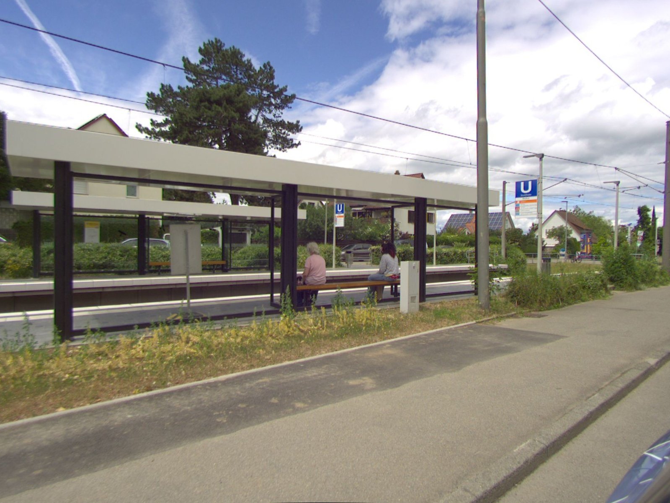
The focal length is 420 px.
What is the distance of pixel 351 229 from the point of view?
123 feet

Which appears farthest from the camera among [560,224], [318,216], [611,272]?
[560,224]

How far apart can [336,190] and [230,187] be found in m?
2.62

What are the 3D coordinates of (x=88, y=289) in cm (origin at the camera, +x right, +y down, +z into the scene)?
(-811, 119, 1345)

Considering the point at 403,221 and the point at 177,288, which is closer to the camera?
the point at 177,288

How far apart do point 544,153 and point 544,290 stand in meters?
4.84

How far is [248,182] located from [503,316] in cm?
596

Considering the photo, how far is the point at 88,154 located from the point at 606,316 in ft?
33.2

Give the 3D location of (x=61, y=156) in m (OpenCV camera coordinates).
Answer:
(-3.57, -1.19, 5.30)

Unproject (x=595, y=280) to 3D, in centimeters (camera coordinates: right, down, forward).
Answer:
(821, 86, 1340)

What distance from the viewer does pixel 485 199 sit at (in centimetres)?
1096

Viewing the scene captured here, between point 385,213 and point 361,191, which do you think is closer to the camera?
point 361,191

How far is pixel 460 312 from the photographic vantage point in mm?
8782

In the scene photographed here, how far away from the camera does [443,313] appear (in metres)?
8.54

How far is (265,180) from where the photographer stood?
283 inches

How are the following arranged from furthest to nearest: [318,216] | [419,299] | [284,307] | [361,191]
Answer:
[318,216] > [419,299] > [361,191] > [284,307]

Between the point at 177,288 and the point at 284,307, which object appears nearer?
the point at 284,307

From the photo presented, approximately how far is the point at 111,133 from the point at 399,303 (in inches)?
250

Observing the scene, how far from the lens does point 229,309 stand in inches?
314

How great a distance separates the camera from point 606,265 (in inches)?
568

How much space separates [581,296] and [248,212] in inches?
476

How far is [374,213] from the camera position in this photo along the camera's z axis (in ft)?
167

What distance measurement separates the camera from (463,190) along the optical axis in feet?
34.3
